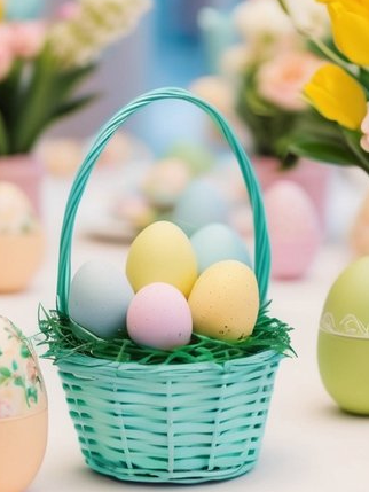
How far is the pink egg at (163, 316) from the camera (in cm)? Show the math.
Edges: (160, 282), (160, 350)
Actual size ≈ 4.6 cm
Size in the image = 350 - 282 = 68 px
Focal length ≈ 1570 px
Depth = focal length × actual size / size in the image = 1570 × 4.6 / 68 = 106.2 cm
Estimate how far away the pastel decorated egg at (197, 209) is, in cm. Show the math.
Edges: (171, 219), (227, 196)
Actual size ≈ 6.6 cm
Size in the image = √((227 - 171)² + (219 - 196)²) = 61 px
Depth = focal length × actual size / size in the image = 1570 × 6.6 / 61 = 169.9 cm
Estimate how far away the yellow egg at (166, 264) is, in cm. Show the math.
Edges: (151, 224), (188, 298)
Actual size ≈ 5.9 cm
Size in the image = √((188 - 151)² + (298 - 224)²) = 83 px
Depth = focal length × actual size / size in the image = 1570 × 5.9 / 83 = 111.6 cm
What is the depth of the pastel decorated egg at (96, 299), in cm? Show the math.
Edges: (101, 258), (101, 339)
Actual size ≈ 5.6 cm
Size in the image = 339 - 258 = 81 px
Depth = focal length × actual size / size in the image = 1570 × 5.6 / 81 = 108.5 cm
